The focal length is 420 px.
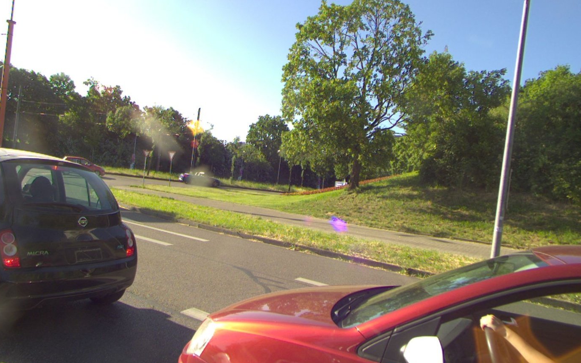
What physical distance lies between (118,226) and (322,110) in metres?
16.7

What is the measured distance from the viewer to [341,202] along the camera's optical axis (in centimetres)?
2304

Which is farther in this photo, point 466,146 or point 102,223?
point 466,146

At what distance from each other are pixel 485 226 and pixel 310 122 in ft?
28.7

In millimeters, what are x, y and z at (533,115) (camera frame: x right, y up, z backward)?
(10834, 2839, -20066)

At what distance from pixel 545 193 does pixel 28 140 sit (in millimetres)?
74450

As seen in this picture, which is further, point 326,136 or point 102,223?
point 326,136

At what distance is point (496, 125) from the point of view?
21.5m

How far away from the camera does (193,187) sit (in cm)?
3921

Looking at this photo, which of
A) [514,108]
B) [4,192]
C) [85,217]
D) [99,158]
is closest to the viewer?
[4,192]

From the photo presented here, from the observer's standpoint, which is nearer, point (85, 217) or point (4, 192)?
point (4, 192)

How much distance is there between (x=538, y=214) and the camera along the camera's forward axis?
17750mm

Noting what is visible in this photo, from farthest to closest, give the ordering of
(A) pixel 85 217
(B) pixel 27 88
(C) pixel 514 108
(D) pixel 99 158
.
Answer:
(D) pixel 99 158
(B) pixel 27 88
(C) pixel 514 108
(A) pixel 85 217

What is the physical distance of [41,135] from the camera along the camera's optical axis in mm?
65199

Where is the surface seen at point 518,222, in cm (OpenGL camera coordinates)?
(885, -154, -1738)

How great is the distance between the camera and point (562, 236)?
1581 centimetres

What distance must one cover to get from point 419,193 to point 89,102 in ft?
218

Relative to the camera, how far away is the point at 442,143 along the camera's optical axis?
23564mm

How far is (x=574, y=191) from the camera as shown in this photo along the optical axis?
59.3 feet

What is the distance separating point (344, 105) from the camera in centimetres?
2063

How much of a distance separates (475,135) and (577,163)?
14.2ft

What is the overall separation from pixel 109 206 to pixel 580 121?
2253 cm

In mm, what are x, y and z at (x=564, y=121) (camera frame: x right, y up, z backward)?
(12758, 2699, -21088)
